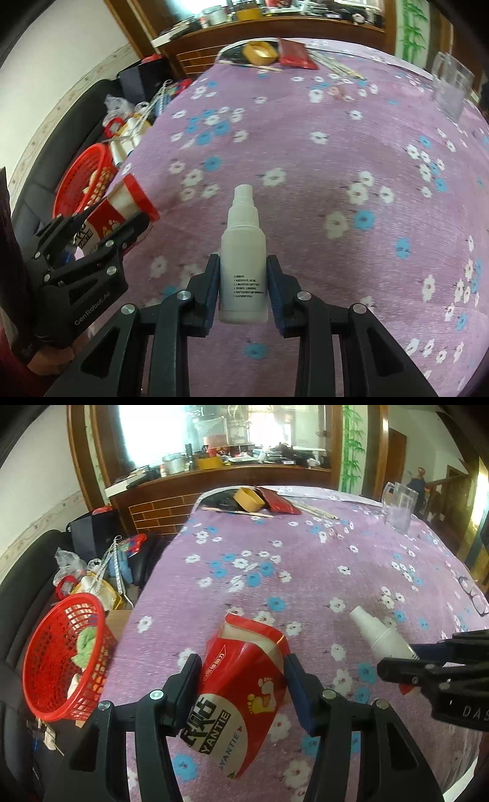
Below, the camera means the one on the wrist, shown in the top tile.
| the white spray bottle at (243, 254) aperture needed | 2.9cm |
